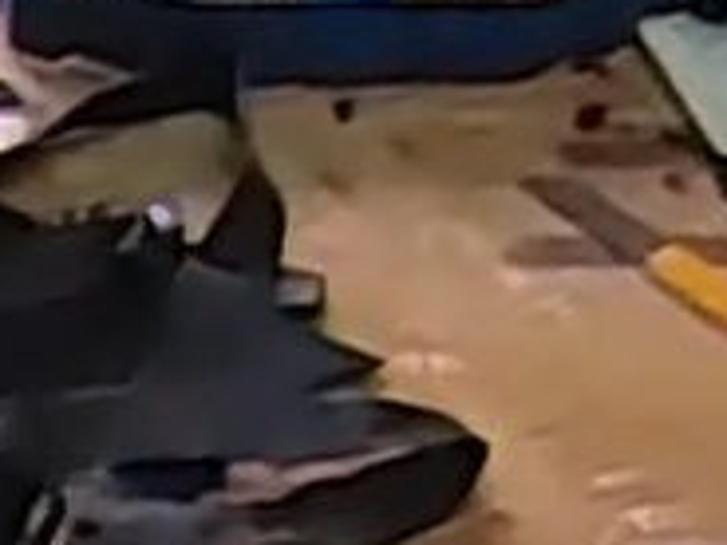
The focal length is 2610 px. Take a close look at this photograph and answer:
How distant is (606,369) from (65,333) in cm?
15.7

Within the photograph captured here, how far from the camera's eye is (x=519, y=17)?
0.852m

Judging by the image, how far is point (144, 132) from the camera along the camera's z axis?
0.778 m

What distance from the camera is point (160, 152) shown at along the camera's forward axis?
76.7 centimetres

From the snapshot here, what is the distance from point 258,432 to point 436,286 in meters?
0.096

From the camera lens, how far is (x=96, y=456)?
26.39 inches

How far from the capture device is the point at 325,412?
0.706 m

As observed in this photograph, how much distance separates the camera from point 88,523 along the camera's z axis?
0.655m

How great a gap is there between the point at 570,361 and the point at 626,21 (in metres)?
0.157

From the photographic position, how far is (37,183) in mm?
747

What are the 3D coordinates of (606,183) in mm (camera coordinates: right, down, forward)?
(74, -27, 806)

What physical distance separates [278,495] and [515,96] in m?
0.203

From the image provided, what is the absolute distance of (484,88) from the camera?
2.738ft

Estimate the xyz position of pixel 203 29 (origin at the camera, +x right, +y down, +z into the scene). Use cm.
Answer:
(-4.9, -7.4, 79.7)

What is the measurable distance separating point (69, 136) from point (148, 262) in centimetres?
7.4

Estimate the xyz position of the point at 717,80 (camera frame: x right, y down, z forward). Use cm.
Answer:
(11.4, -6.2, 86.2)

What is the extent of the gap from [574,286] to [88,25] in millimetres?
170

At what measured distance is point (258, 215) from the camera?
0.754 meters
